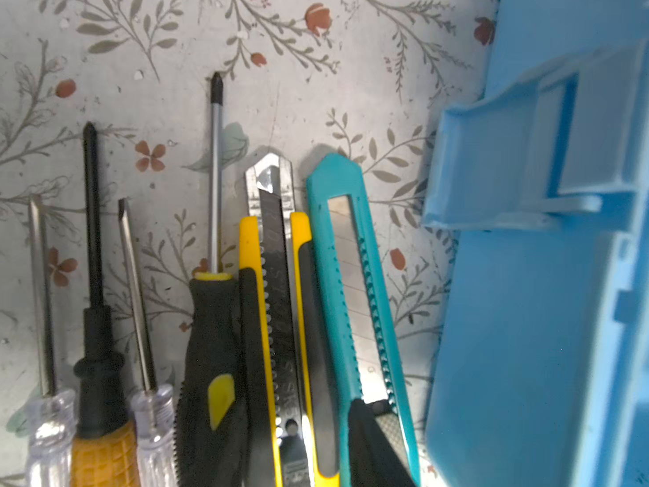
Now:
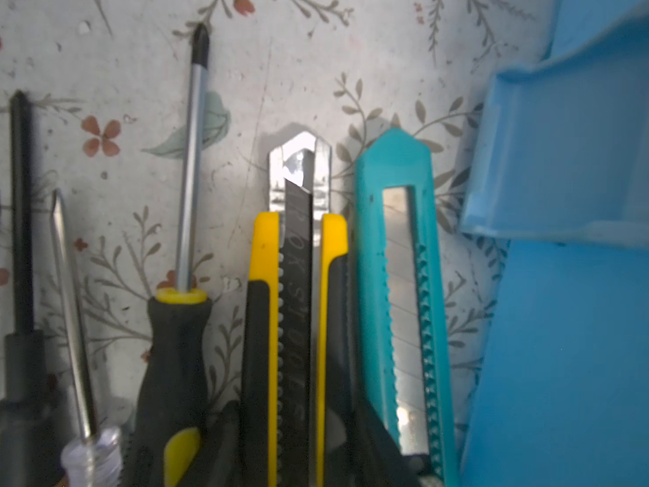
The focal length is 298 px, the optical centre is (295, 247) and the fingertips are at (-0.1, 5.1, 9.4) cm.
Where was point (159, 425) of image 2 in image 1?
[203, 372]
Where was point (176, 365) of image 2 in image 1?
[213, 327]
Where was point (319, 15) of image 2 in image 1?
[314, 66]
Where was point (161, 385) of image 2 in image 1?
[203, 342]
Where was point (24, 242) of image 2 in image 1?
[96, 238]
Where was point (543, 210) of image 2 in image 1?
[474, 207]
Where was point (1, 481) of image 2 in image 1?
[84, 419]
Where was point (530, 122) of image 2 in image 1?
[467, 144]
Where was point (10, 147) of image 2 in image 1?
[84, 164]
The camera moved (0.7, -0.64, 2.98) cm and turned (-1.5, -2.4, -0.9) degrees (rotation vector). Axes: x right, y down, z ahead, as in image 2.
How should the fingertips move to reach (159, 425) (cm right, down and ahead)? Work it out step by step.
Match in image 1: (203, 372)
Lens distortion: small
Without the rotation = (203, 372) rotated by (1.5, 2.4, 0.9) degrees = (216, 360)
Shift in y = 360 - 425 = -65 px
Pixels from centre = 360 - 247 = 113 px
Depth = (focal length * move down - pixels from centre * move ahead) / shift = (298 * (-0.64) - 113 * 2.98) / (-65) = (-190.72 - 336.74) / (-65) = -527.46 / (-65) = 8.1 cm
Right of the camera ~ -3.7 cm
Down from the camera ~ 4.5 cm
From the fingertips = (right, down, depth) - fingertips = (-3.7, 4.5, 8.1) - (-0.1, 5.1, 9.4) = (-3.6, -0.6, -1.3) cm
Would closing now pinch that exact spot? maybe
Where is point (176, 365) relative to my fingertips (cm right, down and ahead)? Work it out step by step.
Match in image 1: (213, 327)
Lens distortion: small
Without the rotation = (213, 327) rotated by (1.5, 2.4, 0.9) degrees = (226, 317)
Shift in x = 226 - 176 = 50 px
Pixels from centre = 226 - 295 = -69 px
Depth = (focal length * move right - pixels from centre * move ahead) / shift = (298 * 0.7 - (-69) * 2.98) / 50 = (208.6 - (-205.62)) / 50 = 414.22 / 50 = 8.3 cm
Right of the camera ~ -3.3 cm
Down from the camera ~ 3.1 cm
From the fingertips = (right, down, depth) - fingertips = (-3.3, 3.1, 8.3) - (-0.1, 5.1, 9.4) = (-3.2, -2.0, -1.1) cm
Would closing now pinch that exact spot? no
